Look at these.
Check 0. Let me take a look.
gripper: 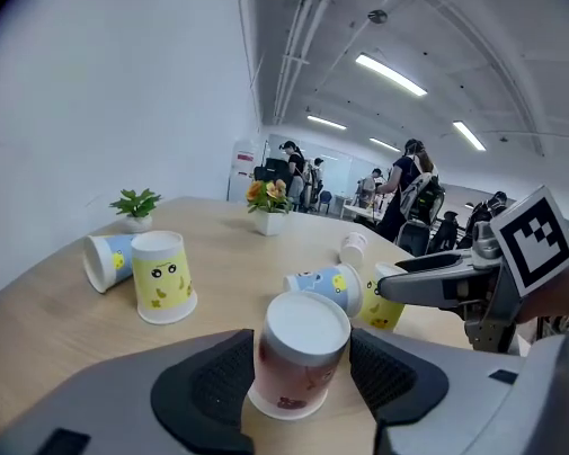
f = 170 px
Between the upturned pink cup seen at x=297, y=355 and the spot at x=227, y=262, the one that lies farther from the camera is the spot at x=227, y=262.
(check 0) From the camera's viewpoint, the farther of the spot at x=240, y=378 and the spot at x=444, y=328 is the spot at x=444, y=328.
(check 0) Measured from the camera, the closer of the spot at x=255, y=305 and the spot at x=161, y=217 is the spot at x=255, y=305.
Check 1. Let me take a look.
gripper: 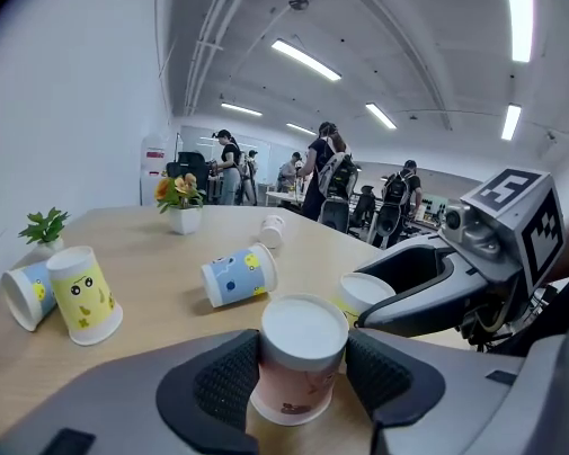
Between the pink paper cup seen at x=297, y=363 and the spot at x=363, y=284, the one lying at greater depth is the spot at x=363, y=284.
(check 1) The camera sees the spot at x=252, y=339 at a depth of 9.3 cm.
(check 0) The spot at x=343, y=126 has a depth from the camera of 464.8 cm.
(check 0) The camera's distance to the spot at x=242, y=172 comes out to 215.7 cm.
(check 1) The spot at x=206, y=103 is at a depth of 434.6 cm.
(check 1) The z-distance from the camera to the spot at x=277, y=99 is 469.4 cm.
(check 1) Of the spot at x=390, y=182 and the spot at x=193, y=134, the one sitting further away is the spot at x=193, y=134.
